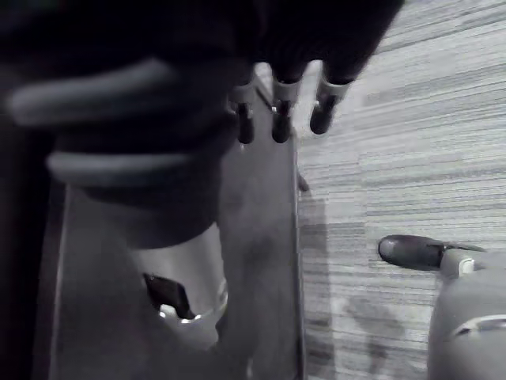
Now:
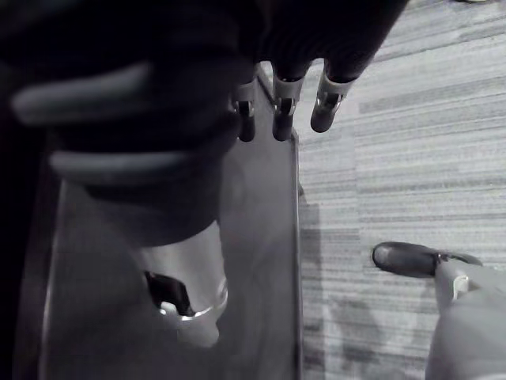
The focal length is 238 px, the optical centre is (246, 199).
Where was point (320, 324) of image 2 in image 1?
[328, 318]
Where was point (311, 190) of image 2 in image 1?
[316, 185]
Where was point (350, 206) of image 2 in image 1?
[355, 200]
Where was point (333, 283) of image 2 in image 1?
[340, 277]
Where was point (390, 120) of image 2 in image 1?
[394, 112]
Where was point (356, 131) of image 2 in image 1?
[359, 124]
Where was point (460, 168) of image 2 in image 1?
[466, 158]
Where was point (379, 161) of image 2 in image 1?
[382, 154]
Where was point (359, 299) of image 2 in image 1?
[366, 293]
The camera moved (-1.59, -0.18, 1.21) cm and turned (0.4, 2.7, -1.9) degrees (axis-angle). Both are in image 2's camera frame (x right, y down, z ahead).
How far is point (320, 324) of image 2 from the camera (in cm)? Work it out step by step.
Same point in image 1: (328, 318)
Lens distortion: small
Corrected for the turn = (328, 318) rotated by (-0.4, -2.7, 1.9) degrees = (312, 321)
Disparity in x = 312 - 320 = -8 px, too small to triangulate
Estimated depth: about 56.2 cm
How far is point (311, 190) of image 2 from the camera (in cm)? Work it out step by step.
Same point in image 1: (316, 185)
Lens distortion: small
Corrected for the turn = (316, 185) rotated by (-0.4, -2.7, 1.9) degrees = (304, 189)
Disparity in x = 304 - 311 = -7 px, too small to triangulate
Estimated depth: about 62.3 cm
